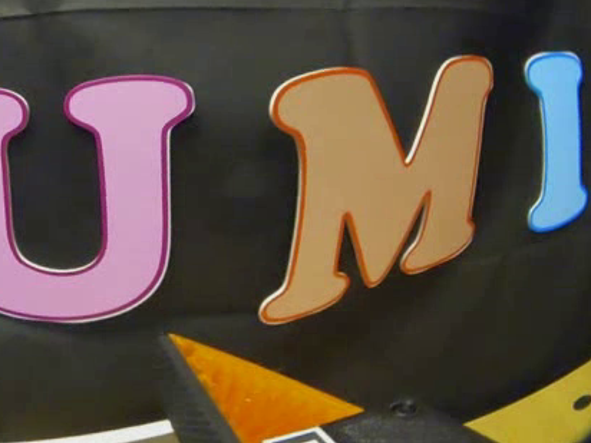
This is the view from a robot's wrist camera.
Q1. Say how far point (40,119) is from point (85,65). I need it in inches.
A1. Point (85,65) lies at a distance from point (40,119) of about 3 inches.

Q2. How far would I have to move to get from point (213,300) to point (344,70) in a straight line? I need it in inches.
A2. The direct distance between point (213,300) and point (344,70) works out to 12 inches.

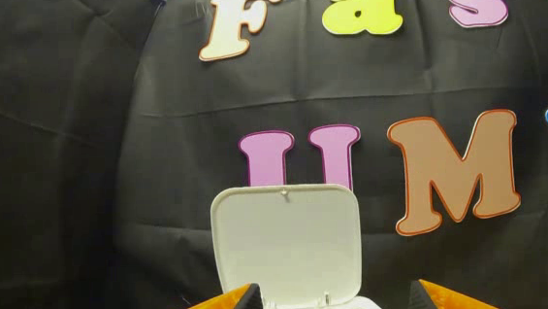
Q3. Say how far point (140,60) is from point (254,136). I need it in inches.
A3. Point (254,136) lies at a distance from point (140,60) of about 20 inches.

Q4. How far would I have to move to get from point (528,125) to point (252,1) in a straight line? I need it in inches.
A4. The direct distance between point (528,125) and point (252,1) works out to 36 inches.

